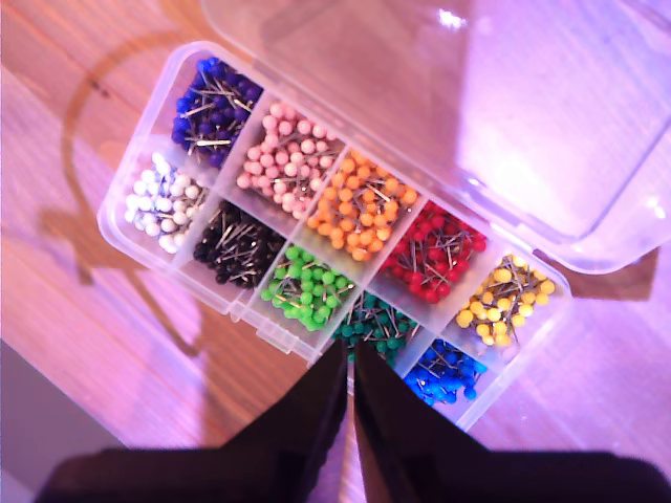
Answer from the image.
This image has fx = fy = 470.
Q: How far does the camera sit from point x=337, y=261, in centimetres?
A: Roughly 14 cm
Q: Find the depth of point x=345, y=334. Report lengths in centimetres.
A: Roughly 15 cm
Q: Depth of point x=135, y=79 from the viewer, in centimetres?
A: Roughly 14 cm
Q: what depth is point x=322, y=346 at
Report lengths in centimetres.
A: Roughly 14 cm
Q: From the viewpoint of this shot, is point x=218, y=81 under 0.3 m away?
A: Yep
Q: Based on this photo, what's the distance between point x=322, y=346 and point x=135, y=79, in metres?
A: Roughly 0.10 m
